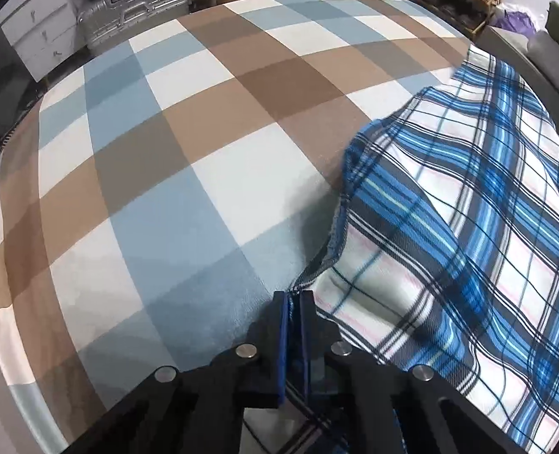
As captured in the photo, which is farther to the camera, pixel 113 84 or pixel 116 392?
pixel 113 84

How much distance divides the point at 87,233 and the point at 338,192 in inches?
5.83

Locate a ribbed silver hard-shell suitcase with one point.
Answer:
(135, 1)

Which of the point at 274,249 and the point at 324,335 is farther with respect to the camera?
the point at 274,249

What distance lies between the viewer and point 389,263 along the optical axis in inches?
4.12

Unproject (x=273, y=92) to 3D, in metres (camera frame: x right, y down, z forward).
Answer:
(-0.005, -0.094, 0.166)

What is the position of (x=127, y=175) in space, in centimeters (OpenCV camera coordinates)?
(-9.3, -3.2, 13.9)

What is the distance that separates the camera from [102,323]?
0.108 meters

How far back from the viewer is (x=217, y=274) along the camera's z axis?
0.121 meters

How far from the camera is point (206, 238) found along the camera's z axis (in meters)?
0.127

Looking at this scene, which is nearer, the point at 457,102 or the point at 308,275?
the point at 308,275

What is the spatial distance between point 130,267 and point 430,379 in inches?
5.48

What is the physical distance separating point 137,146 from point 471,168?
21.8cm

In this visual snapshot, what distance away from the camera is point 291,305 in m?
0.106

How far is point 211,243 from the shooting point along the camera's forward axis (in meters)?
0.126

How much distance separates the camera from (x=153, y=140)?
0.148 meters

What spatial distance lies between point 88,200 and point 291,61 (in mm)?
179

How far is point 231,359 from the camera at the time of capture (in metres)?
0.071
